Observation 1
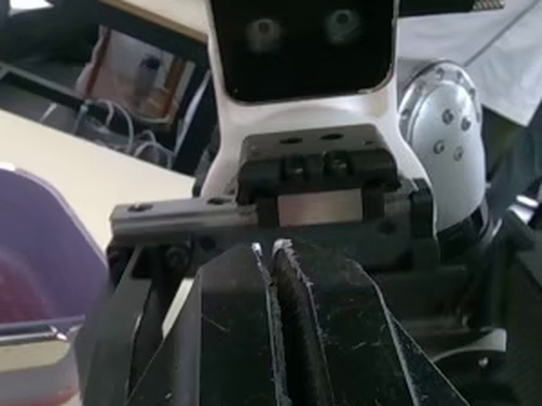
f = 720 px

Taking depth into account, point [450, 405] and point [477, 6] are 11 cm apart.
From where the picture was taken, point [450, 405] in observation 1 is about 7 cm away.
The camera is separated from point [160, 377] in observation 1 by 7 cm.
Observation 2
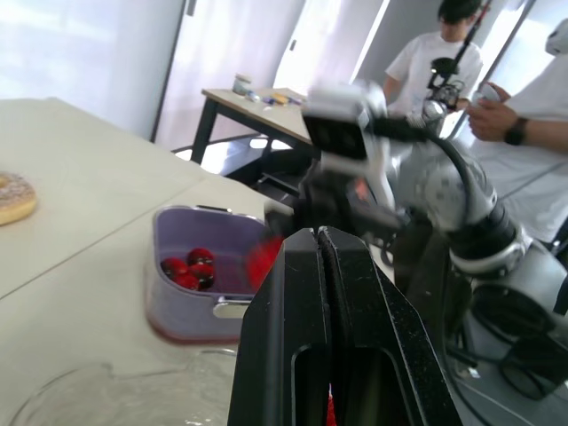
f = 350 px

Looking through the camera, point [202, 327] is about 32 cm away.
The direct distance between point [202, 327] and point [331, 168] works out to 19 cm.
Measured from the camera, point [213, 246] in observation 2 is 44 cm away.
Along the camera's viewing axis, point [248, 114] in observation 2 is 128 cm out.
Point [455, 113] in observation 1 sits 26 cm from the camera.
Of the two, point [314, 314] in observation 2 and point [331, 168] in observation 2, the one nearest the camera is point [314, 314] in observation 2.
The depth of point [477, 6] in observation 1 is 16 cm.
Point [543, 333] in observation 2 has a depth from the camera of 30 cm.
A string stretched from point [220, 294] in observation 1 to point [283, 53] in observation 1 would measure 10 cm.
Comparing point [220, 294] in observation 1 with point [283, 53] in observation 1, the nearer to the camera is point [220, 294] in observation 1.
